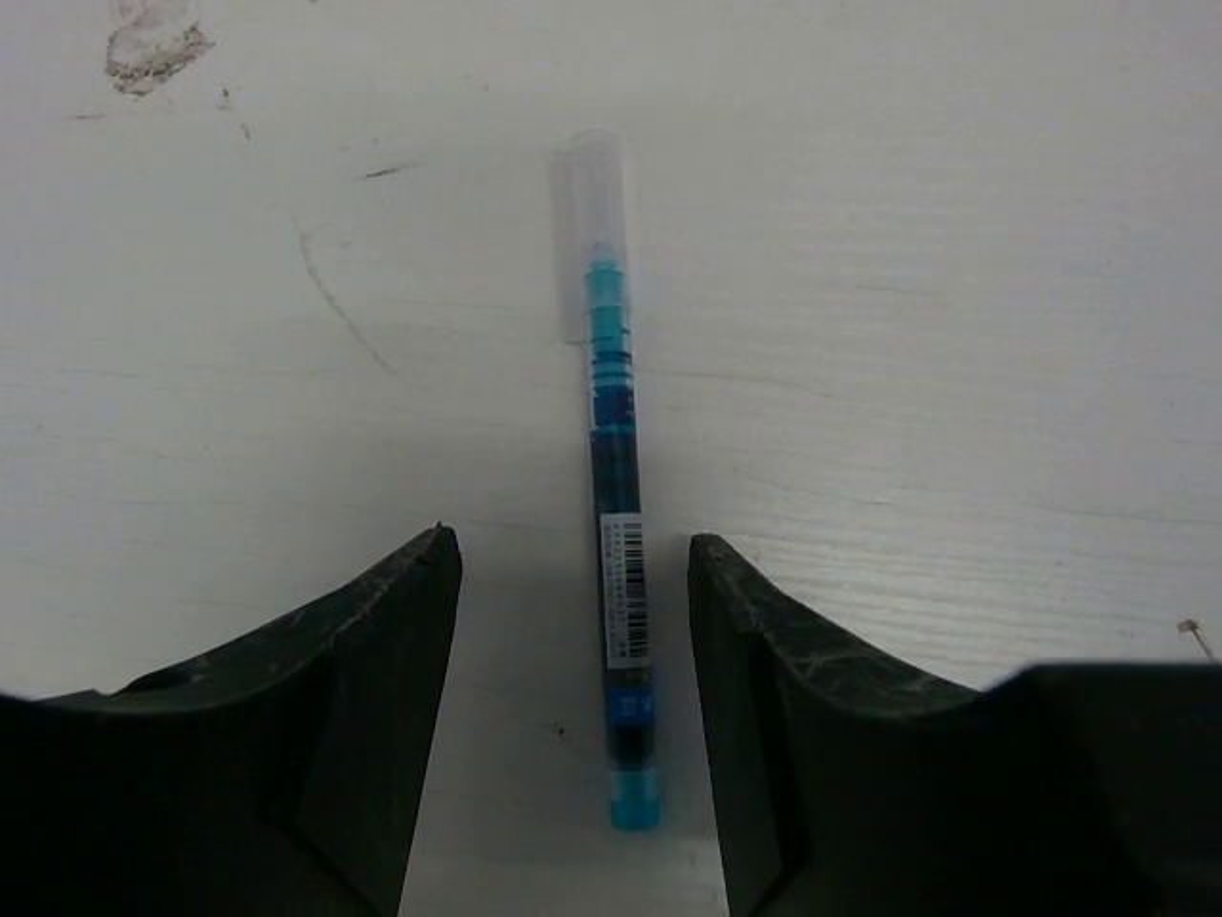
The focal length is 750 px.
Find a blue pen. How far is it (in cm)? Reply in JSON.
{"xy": [592, 161], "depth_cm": 16.7}
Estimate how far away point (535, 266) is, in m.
0.165
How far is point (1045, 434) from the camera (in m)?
0.150
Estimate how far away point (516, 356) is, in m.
0.162
